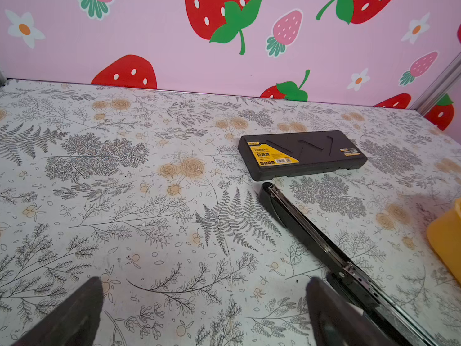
Is the yellow label at column 269, row 157 positioned to the right of the end effector?
yes

Does pushing the gripper 67 centimetres ahead make its fingertips overshoot the yellow label at column 269, row 157?
yes

Would moving right or moving left take the gripper away from the black box at column 294, row 153?
left

